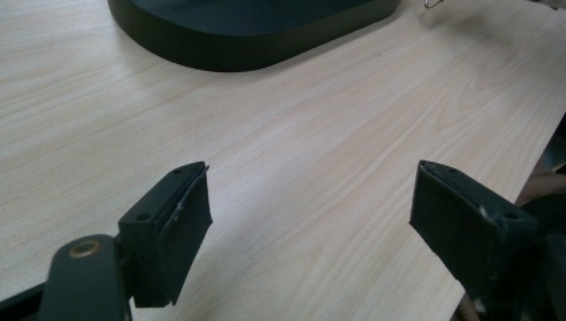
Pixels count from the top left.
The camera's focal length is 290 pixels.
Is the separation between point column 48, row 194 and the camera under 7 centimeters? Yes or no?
No.
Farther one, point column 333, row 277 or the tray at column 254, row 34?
The tray at column 254, row 34 is the more distant one.
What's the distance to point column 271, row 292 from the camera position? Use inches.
I'd estimate 5.3 inches.
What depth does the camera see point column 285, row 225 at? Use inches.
6.0 inches.
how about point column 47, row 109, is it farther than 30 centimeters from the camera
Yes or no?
No.
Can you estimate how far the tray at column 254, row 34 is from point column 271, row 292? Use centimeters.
About 14.6 centimeters, straight-line.
